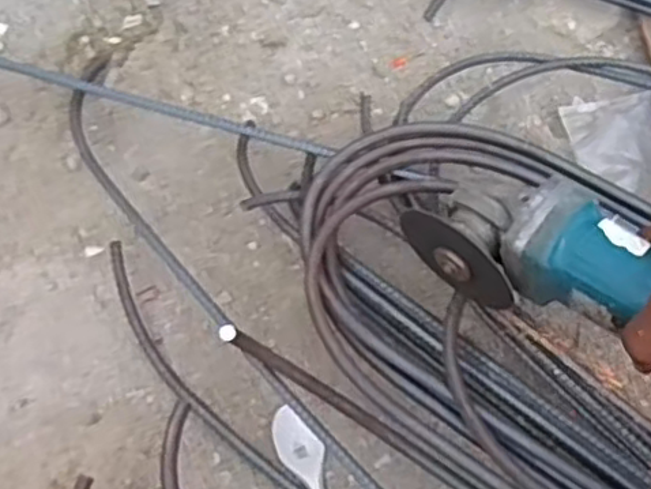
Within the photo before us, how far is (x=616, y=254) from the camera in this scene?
46.9 cm

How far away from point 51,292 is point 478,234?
38.5 cm

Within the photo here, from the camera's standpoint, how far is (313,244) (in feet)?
1.96

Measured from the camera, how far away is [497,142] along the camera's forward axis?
596mm

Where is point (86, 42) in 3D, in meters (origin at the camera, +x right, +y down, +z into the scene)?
(-0.220, -0.189, 0.763)

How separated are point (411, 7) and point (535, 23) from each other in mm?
120

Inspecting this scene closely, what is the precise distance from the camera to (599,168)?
0.66 m

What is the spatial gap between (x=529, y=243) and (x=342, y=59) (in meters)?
0.33

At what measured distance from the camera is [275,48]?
2.443 feet

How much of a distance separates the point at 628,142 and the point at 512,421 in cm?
27.8

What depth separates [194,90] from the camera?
0.74 metres

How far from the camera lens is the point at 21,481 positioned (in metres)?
0.65

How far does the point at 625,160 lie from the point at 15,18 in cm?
60.5

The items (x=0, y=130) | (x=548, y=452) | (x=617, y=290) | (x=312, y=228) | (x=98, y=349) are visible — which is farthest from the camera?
(x=0, y=130)

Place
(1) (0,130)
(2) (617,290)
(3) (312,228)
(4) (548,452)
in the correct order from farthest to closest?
(1) (0,130) → (3) (312,228) → (4) (548,452) → (2) (617,290)

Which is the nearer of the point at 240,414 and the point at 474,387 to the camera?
the point at 474,387

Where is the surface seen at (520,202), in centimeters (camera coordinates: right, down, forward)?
(12.4, -2.6, 49.0)

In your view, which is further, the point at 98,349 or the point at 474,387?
the point at 98,349

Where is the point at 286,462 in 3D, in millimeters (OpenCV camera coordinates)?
(-26, 162, 627)

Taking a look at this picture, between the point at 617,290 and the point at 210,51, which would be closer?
the point at 617,290

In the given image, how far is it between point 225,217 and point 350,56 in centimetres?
18.9

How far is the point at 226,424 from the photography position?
63.9 cm

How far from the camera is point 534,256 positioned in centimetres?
47.6
